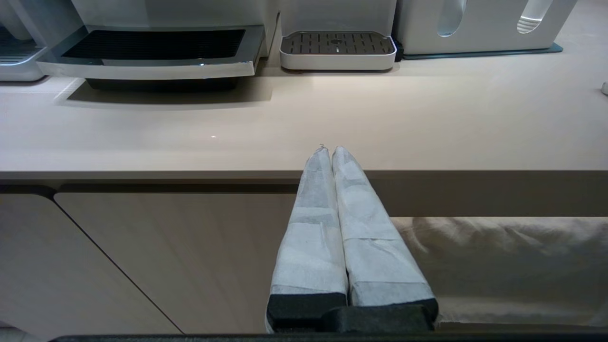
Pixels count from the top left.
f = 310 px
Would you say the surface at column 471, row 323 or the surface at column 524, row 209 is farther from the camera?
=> the surface at column 471, row 323
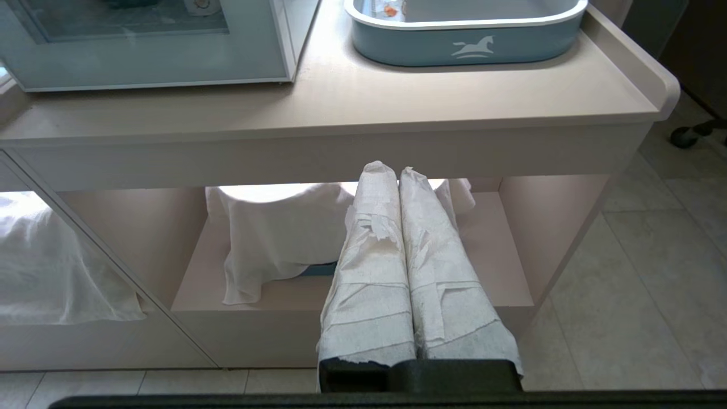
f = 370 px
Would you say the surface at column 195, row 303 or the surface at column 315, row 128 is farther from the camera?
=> the surface at column 195, row 303
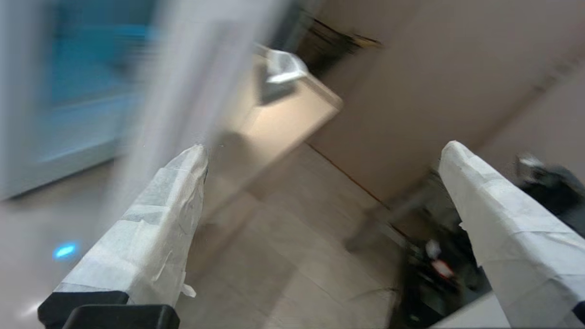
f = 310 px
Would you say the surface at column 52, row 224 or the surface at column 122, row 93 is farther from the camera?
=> the surface at column 122, row 93
